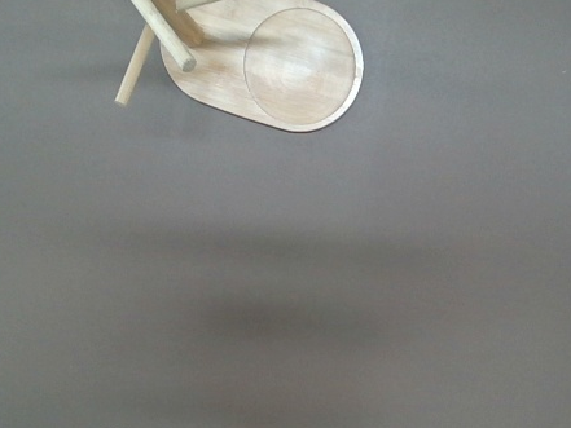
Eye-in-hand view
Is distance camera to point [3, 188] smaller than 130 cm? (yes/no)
Yes.
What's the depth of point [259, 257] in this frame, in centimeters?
58.8 cm.
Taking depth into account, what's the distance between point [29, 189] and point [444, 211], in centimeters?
47.4 cm.
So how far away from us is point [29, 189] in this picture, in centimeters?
58.3 cm.
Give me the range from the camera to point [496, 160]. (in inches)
22.1 in.
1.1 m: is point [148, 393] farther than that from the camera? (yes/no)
No.
